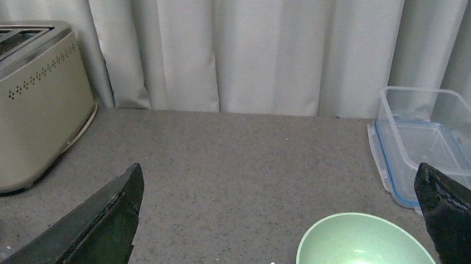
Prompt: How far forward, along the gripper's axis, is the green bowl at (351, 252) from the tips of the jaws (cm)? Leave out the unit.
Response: 15.7

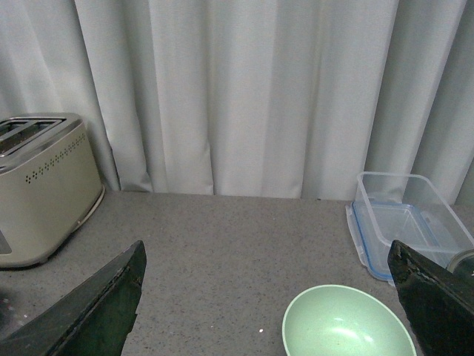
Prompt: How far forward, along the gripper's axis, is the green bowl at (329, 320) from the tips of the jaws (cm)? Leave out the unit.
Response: 15.7

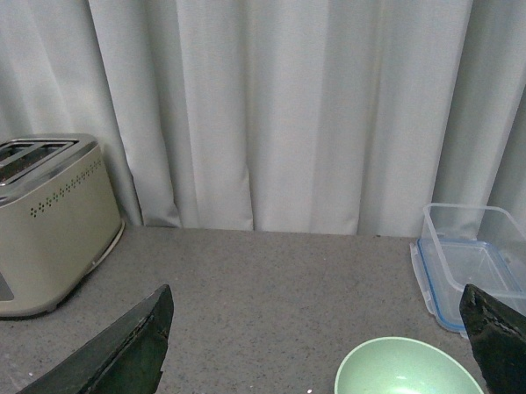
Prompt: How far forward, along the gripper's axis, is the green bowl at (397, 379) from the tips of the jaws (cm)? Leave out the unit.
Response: 15.7

